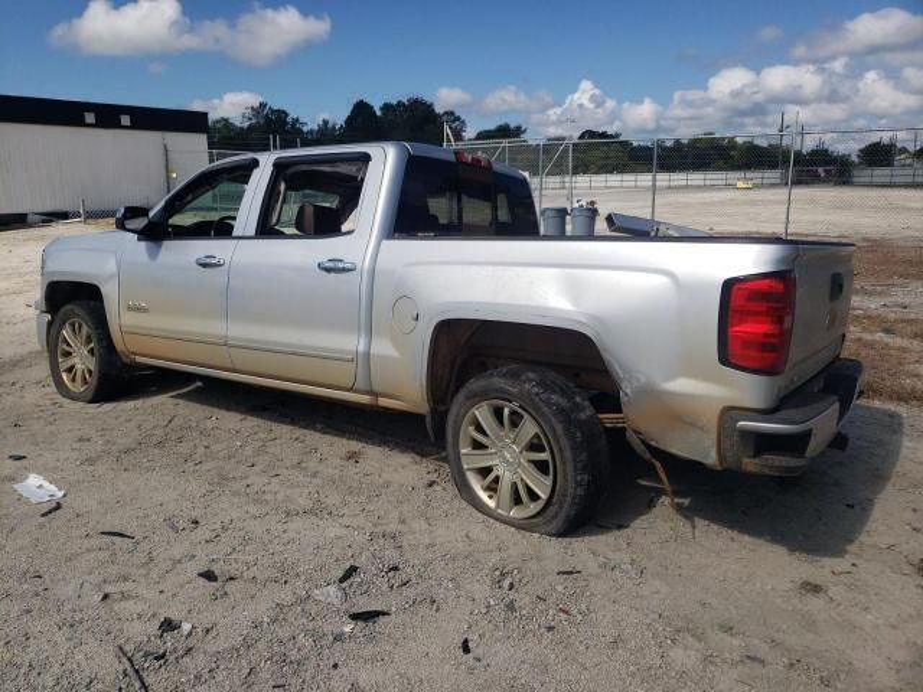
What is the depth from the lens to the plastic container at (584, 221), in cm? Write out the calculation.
Opposite edges: (583, 207), (583, 236)
True span parallel to the image plane ≈ 24.1 cm
Span in pixels = 236 - 207 = 29 px
Focal length ≈ 760 px
Depth = focal length · true span / span in pixels = 760 · 24.1 / 29 = 631.6 cm
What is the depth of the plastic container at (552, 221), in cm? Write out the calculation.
Opposite edges: (554, 207), (554, 236)
True span parallel to the image plane ≈ 23.7 cm
Span in pixels = 236 - 207 = 29 px
Depth = focal length · true span / span in pixels = 760 · 23.7 / 29 = 621.1 cm
